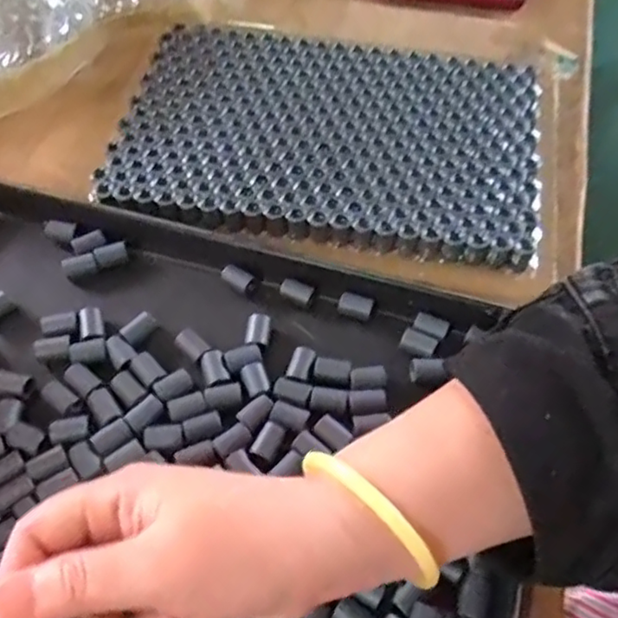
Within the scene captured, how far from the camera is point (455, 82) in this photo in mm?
463

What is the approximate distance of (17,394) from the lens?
0.345m

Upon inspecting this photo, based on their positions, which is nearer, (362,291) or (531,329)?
(531,329)

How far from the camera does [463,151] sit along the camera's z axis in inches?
16.78

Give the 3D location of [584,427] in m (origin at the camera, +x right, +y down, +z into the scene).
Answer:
(0.114, 0.049, 0.256)

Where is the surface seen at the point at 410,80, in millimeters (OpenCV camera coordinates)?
(76, -170, 464)

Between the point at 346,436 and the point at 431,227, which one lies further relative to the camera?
the point at 431,227

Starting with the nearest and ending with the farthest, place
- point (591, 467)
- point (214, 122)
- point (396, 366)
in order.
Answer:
point (591, 467)
point (396, 366)
point (214, 122)

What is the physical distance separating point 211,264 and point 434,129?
0.603ft

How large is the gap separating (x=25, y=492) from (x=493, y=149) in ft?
1.170

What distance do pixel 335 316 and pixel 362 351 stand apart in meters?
0.029

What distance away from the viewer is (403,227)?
39.0 centimetres

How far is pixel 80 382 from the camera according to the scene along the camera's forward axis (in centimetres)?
34.9

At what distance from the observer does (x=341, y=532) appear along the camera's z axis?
22.3 centimetres

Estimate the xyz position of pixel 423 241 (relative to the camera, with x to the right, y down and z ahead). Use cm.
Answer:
(7.3, -4.2, 39.3)

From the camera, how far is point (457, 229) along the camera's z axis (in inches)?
15.32

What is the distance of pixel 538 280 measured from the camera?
0.395 metres

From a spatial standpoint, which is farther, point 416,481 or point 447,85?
point 447,85

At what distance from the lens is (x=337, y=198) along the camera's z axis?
0.404 meters

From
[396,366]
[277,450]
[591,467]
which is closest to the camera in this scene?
[591,467]

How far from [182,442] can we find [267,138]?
218mm

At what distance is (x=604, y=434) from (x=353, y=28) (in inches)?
16.58

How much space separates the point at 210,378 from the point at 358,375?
84 millimetres
